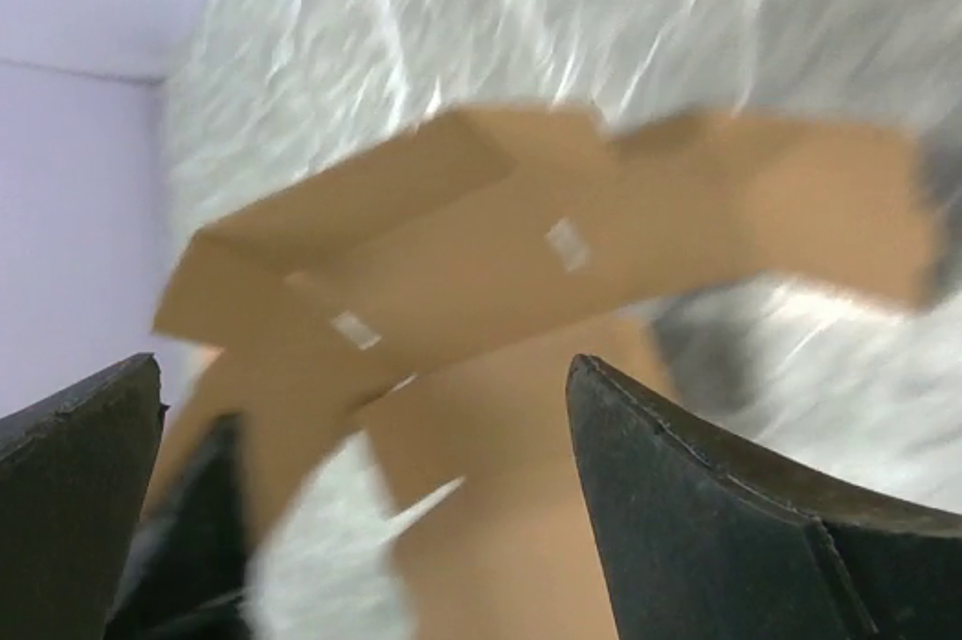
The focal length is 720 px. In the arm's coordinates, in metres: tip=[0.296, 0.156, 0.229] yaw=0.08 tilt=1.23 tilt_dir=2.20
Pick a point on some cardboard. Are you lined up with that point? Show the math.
Cardboard: at (413, 296)
Where the gripper would land if lowered vertically: (855, 352)
Offset right in the picture ≈ -0.134 m
Offset up in the picture ≈ 0.023 m
Picture right, in the arm's axes = (cos(yaw), sin(yaw)) = (cos(0.08), sin(0.08)) = (0.997, 0.080)
Picture up, in the arm's axes = (-sin(yaw), cos(yaw)) = (-0.080, 0.997)
Move = offset right * picture right + offset up * picture up = -0.134 * (0.997, 0.080) + 0.023 * (-0.080, 0.997) = (-0.135, 0.012) m
New position = tip + move = (0.296, 0.156) + (-0.135, 0.012) = (0.161, 0.168) m
Length of the move = sqrt((-0.135)^2 + 0.012^2) = 0.136 m
Lined up (within 0.02 m)? 0.136 >= 0.02, so no
